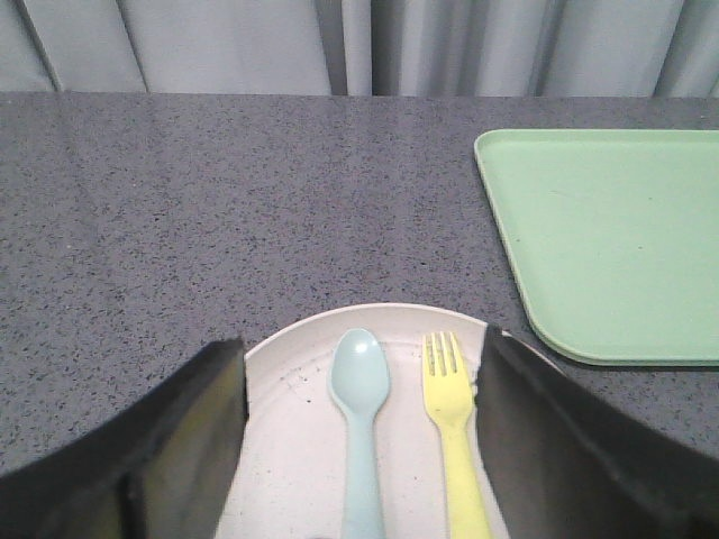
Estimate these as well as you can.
Depth check: which is nearer the camera, the spot at pixel 49,91 or the spot at pixel 673,371?
Answer: The spot at pixel 673,371
What is the distance between the camera and the spot at pixel 651,279?
Answer: ~14.6 inches
How far away does the spot at pixel 442,25 sit from the point where this was shot?
Answer: ~22.1 inches
